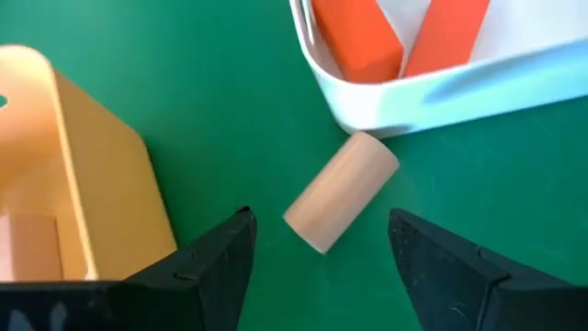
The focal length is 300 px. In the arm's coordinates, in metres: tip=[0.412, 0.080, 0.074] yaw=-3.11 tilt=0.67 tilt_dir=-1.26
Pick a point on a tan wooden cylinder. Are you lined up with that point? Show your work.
Tan wooden cylinder: at (341, 191)
Going straight down, the gripper lands at: (339, 233)
Gap right in the image ≈ 0.003 m
Gap up in the image ≈ 0.021 m
Image right, in the arm's axes = (cos(yaw), sin(yaw)) = (cos(-3.11), sin(-3.11)) = (-1.000, -0.032)
Image up, in the arm's axes = (-sin(yaw), cos(yaw)) = (0.032, -1.000)
Move = gap right · image right + gap up · image up = 0.003 · (-1.000, -0.032) + 0.021 · (0.032, -1.000) = (-0.002, -0.021) m
New position = tip + move = (0.412, 0.080) + (-0.002, -0.021) = (0.410, 0.059) m
Length of the move = √((-0.002)² + (-0.021)²) = 0.021 m
Lined up (within 0.02 m)? 0.021 ≥ 0.02, so no
